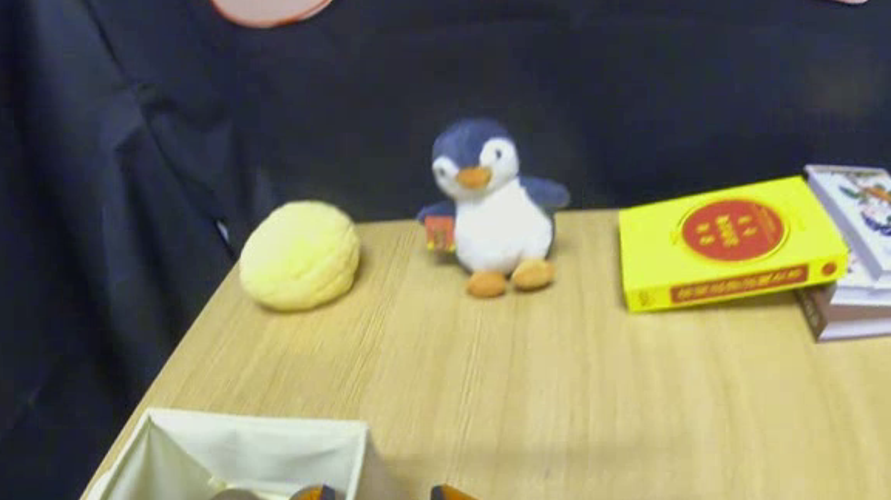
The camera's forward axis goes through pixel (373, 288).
[request] What is the position of the yellow book in cm, measured from the camera along the axes x right, y down, z forward?
[reply] [40.1, -5.8, 47.3]
[request] With the camera at the origin and axes x right, y down, z forward, what are the coordinates of the toy penguin in cm?
[reply] [14.4, -10.9, 58.6]
[request] Give me the signed offset of the yellow round plush from the camera along each of the axes x right, y down, z forward, in cm.
[reply] [-9.6, -4.7, 64.0]
